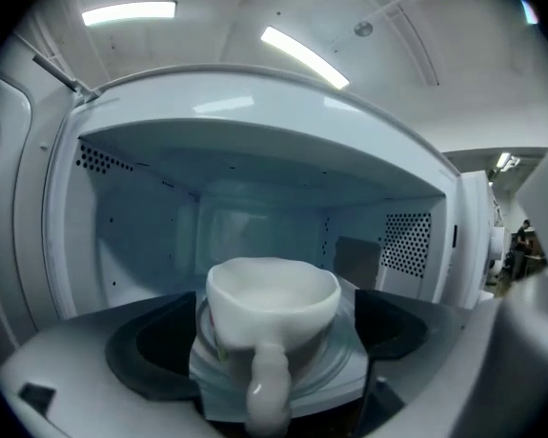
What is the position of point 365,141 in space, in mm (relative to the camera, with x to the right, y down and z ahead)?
(52, -45, 69)

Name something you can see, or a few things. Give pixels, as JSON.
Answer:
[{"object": "cup", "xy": [272, 307]}]

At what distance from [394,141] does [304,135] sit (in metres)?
0.07

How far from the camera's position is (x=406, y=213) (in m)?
0.13

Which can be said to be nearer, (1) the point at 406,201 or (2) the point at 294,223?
(1) the point at 406,201

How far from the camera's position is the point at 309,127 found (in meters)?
0.06

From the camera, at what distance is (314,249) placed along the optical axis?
13.38 inches

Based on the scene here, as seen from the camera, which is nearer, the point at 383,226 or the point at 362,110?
the point at 362,110

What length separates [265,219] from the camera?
330 mm

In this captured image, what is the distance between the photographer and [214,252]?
319mm

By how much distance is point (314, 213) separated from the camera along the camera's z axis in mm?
337

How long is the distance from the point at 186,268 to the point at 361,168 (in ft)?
1.10

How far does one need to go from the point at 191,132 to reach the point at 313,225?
1.022ft

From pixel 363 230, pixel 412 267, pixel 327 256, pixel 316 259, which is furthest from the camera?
pixel 316 259

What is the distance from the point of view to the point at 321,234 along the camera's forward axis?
32.5 centimetres

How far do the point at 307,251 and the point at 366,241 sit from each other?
168 millimetres

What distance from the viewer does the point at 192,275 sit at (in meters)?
0.29

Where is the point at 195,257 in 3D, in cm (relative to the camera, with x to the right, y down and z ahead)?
(-18.2, 8.9, 30.8)
